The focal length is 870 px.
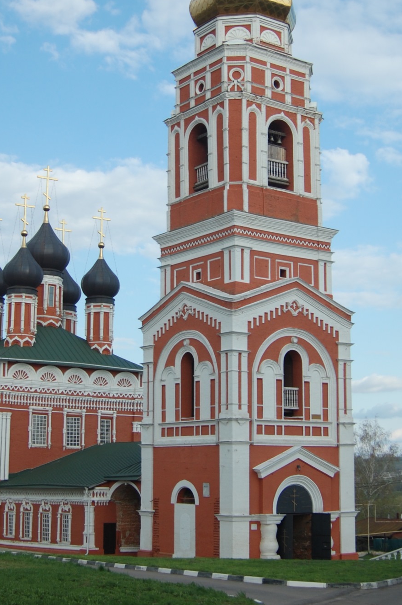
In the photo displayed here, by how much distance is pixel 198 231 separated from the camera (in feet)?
88.4

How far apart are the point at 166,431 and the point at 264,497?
4.11m

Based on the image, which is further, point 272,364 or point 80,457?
point 80,457

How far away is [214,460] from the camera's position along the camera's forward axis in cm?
2467

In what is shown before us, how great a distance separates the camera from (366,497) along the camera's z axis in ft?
180

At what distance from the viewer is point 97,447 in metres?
37.2

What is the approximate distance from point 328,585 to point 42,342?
82.6 feet

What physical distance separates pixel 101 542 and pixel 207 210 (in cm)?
1250

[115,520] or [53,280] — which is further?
[53,280]

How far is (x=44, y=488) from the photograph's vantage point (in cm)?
3306

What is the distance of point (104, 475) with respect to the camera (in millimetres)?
31325

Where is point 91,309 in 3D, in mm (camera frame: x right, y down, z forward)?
(-5344, 355, 42480)

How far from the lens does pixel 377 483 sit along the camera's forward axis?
57533mm

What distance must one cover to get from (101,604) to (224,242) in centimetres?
1589

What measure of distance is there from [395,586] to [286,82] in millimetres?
16983

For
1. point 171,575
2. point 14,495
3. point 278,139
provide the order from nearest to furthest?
point 171,575
point 278,139
point 14,495

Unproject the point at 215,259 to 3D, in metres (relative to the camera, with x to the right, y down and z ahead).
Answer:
(0.45, -1.32, 26.40)

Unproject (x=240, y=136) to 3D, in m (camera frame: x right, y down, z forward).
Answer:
(1.21, -5.06, 26.55)

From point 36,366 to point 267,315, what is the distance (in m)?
15.7

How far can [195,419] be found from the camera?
84.7 ft

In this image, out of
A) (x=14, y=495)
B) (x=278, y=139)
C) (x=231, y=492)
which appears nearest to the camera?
(x=231, y=492)

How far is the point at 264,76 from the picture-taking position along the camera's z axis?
27766 mm
